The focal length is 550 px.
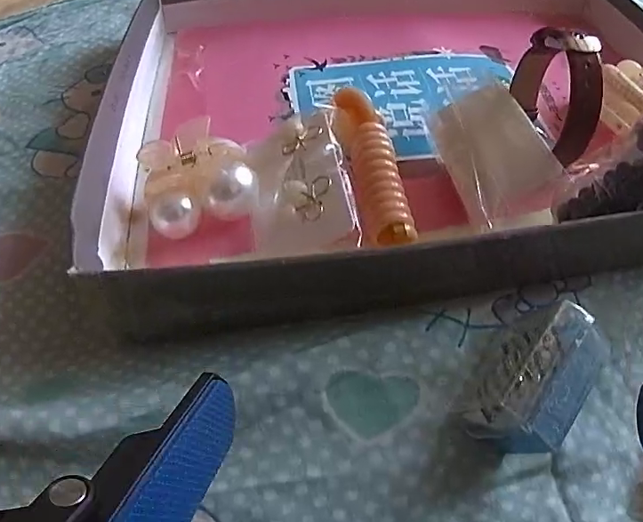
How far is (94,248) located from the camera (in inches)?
6.85

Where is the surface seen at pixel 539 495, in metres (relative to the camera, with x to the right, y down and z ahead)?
(0.065, 0.075, 0.150)

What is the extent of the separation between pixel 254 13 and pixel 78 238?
0.212 m

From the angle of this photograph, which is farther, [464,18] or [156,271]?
[464,18]

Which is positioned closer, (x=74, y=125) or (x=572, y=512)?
(x=572, y=512)

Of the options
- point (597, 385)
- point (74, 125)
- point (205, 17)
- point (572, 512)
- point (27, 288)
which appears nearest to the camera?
point (572, 512)

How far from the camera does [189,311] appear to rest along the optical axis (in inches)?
6.70

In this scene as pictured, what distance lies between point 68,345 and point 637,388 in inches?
8.13

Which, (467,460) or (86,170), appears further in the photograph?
(86,170)

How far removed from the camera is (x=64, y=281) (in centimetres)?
20.0

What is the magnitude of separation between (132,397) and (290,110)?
157mm

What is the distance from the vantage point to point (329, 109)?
0.222m

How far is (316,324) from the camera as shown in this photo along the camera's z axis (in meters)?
0.181

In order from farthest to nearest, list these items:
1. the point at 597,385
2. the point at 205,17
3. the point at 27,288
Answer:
1. the point at 205,17
2. the point at 27,288
3. the point at 597,385

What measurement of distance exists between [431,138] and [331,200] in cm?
7.4

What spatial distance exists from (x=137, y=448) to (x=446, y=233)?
0.151 metres

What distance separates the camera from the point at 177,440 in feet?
0.306

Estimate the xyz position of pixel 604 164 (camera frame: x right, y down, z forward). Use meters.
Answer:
(0.102, -0.035, 0.178)

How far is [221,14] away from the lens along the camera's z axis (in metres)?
0.313

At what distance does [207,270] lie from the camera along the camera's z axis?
0.155m

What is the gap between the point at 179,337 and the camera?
7.11 inches

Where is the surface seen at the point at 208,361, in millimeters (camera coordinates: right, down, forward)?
(-37, 32, 171)

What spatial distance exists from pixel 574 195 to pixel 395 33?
177mm
